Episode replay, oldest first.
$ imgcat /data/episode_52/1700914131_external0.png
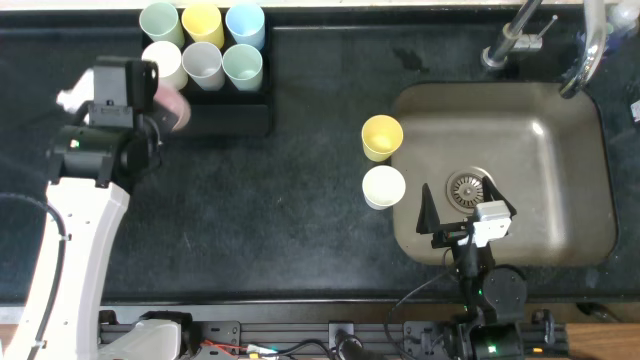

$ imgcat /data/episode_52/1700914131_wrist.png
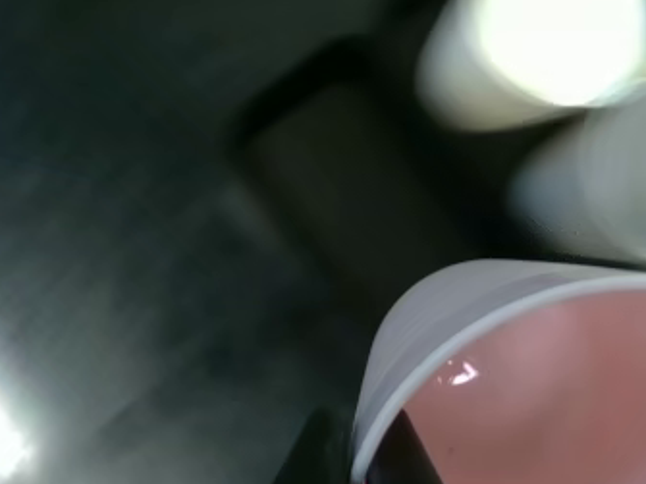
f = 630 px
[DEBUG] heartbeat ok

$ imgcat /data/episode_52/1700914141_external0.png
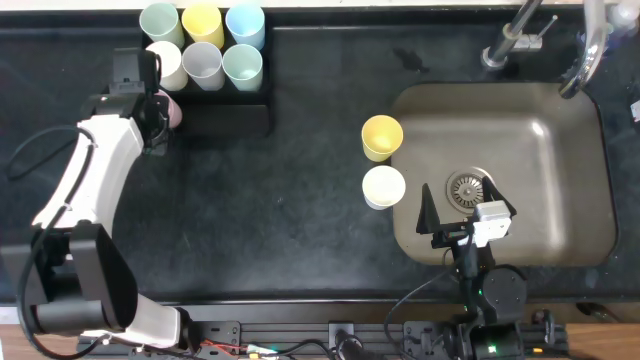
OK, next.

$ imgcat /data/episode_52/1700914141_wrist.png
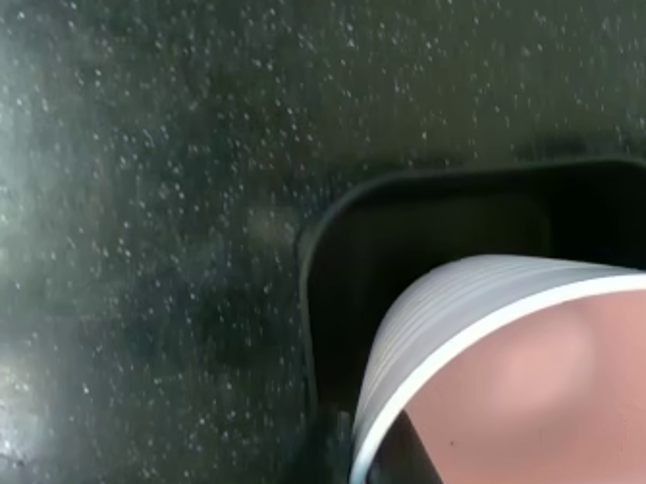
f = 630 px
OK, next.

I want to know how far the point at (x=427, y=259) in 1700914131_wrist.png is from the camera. 30.9cm
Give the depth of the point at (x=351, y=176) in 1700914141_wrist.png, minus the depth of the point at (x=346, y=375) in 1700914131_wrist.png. -13.1cm
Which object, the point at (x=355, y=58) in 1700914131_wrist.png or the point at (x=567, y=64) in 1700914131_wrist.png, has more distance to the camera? The point at (x=355, y=58) in 1700914131_wrist.png
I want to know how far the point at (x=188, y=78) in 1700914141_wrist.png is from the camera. 15.1cm
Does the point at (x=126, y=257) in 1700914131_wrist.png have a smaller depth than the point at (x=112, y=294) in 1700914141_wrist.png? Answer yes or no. No
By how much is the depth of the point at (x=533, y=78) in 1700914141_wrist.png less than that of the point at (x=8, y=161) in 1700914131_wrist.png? 9.7cm
